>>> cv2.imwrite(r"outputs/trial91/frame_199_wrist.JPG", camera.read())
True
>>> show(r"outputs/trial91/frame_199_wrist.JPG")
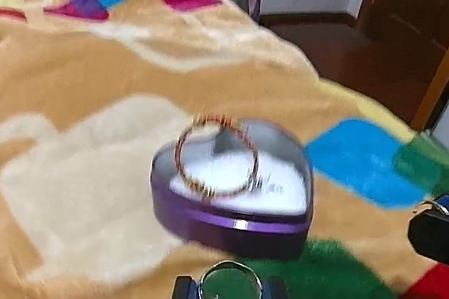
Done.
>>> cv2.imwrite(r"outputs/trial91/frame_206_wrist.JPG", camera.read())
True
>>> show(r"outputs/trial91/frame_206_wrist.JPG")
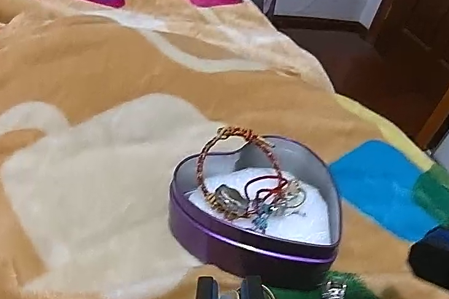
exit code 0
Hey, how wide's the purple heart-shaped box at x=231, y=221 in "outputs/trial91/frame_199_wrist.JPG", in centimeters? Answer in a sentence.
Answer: For the purple heart-shaped box at x=231, y=221 in "outputs/trial91/frame_199_wrist.JPG", the width is 9.5 centimeters.
